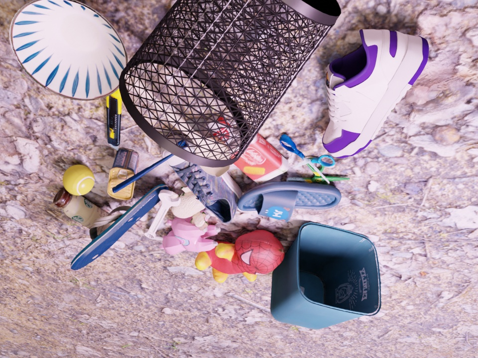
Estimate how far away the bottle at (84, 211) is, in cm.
106.6
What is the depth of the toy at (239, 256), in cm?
109.6
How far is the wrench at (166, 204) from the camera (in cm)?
103.6
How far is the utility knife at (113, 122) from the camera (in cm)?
85.2
